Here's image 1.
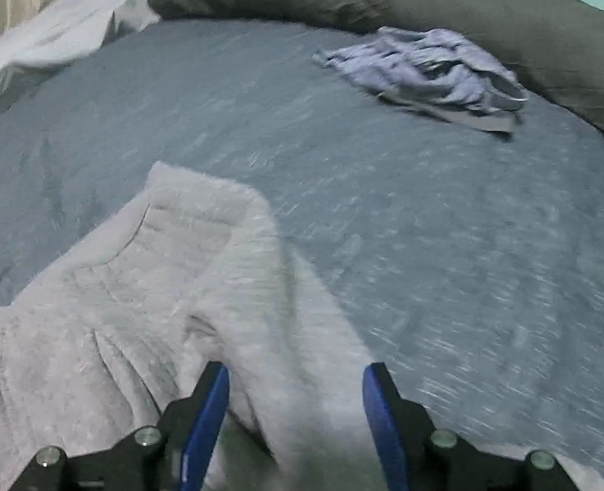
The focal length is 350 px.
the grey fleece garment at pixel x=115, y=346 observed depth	16.9 cm
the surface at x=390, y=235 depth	25.7 cm
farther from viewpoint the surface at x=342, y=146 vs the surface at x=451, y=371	the surface at x=342, y=146
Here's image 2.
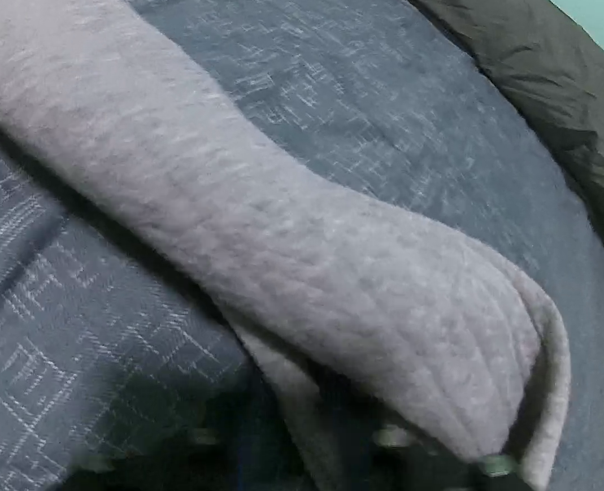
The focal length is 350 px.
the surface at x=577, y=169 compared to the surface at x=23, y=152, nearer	the surface at x=23, y=152
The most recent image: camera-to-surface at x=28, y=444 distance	6.5 cm
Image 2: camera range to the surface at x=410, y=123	24.6 cm
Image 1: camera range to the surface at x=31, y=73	56.6 cm
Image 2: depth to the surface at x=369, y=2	34.8 cm
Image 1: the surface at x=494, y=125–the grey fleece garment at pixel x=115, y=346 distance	42.3 cm
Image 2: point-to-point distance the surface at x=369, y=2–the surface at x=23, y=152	40.6 cm
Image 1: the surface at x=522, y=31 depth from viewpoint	36.7 cm
